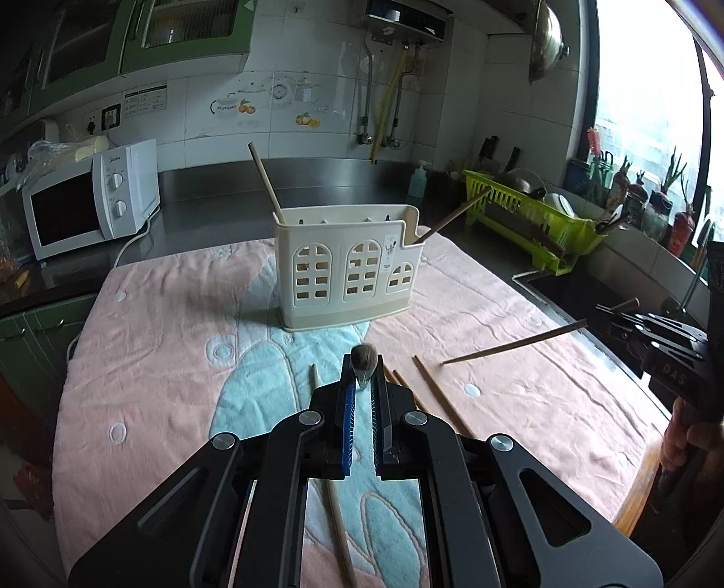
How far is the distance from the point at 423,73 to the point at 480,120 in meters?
0.34

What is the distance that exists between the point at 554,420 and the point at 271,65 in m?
1.24

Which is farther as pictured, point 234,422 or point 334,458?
point 234,422

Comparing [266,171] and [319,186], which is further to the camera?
[319,186]

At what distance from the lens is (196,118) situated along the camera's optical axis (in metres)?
0.72

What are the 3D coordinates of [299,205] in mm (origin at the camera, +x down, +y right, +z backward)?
(-277, -208, -840)

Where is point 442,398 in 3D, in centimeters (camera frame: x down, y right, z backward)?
(11.8, 8.6, -28.7)

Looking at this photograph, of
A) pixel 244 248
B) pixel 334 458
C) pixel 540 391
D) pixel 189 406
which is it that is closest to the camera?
pixel 334 458

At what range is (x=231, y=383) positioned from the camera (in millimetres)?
266

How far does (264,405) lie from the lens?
254 millimetres

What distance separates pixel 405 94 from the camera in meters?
0.99

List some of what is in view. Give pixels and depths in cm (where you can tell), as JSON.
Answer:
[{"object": "wooden chopstick", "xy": [363, 357]}, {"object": "green dish rack", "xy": [533, 217], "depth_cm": 66.0}, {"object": "white microwave", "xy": [85, 203]}, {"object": "cream utensil holder", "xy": [348, 267], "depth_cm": 32.8}, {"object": "pink towel", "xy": [158, 344], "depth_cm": 28.5}]

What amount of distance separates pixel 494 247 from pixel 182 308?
0.79m

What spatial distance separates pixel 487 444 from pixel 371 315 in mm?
331

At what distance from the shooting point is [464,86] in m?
0.92

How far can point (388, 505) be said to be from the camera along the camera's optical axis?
18.7cm

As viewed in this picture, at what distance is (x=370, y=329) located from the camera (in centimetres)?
37.2

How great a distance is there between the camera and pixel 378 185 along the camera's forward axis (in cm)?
120.3
